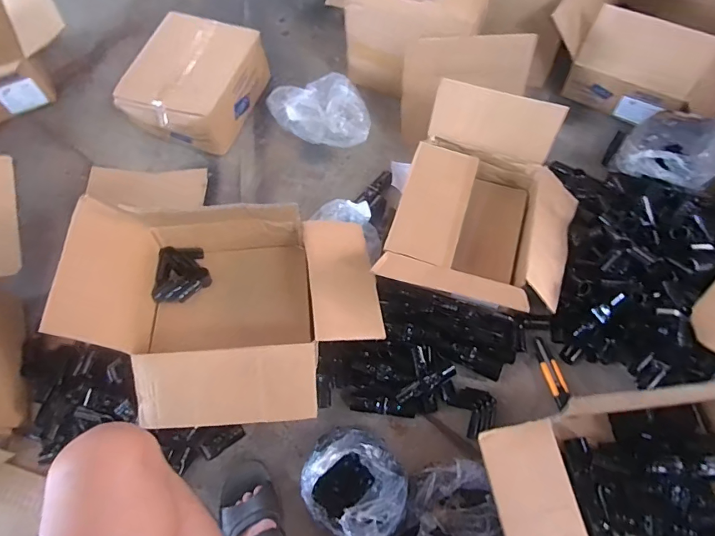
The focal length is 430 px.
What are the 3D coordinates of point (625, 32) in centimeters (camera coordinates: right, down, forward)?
(64.9, -57.0, 104.0)

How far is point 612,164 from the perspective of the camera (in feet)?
3.435

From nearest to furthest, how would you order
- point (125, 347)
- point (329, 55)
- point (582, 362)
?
1. point (125, 347)
2. point (582, 362)
3. point (329, 55)

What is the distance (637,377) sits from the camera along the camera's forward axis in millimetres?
838

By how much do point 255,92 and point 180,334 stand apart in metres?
0.683

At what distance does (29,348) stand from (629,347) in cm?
125.9

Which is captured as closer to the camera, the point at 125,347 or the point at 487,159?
the point at 125,347

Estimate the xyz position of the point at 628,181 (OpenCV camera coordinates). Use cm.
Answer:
(62.4, -20.0, 99.2)

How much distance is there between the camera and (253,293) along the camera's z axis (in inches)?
35.43

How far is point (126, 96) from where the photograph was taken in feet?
3.521

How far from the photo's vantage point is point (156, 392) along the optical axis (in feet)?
2.408

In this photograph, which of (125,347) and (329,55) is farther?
(329,55)

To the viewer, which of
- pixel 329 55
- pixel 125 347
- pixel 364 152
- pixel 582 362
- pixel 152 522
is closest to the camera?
pixel 152 522

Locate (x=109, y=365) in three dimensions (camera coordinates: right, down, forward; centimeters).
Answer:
(-49.1, 19.4, 84.9)

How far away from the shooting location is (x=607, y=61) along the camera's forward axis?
109.4cm

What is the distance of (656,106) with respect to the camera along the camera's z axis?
1052 millimetres

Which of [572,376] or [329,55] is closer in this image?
[572,376]

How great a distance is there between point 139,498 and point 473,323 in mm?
653

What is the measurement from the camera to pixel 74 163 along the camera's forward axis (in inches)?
41.77

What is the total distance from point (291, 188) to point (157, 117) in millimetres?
368

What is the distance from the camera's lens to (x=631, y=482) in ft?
2.375

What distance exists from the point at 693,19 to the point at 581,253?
0.734m

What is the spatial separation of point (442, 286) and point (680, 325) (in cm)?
46.5
